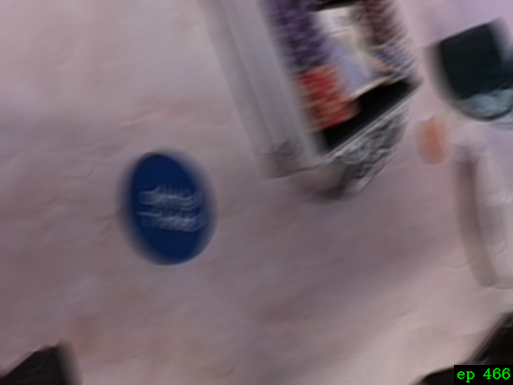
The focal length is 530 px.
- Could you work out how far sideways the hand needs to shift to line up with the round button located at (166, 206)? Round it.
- left by 2 inches
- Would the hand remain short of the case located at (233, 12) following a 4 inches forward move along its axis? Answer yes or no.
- yes
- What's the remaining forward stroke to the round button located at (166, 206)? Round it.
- 5 inches
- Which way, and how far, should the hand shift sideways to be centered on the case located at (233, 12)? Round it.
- left by 1 inch
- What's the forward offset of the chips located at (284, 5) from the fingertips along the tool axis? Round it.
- 9 inches
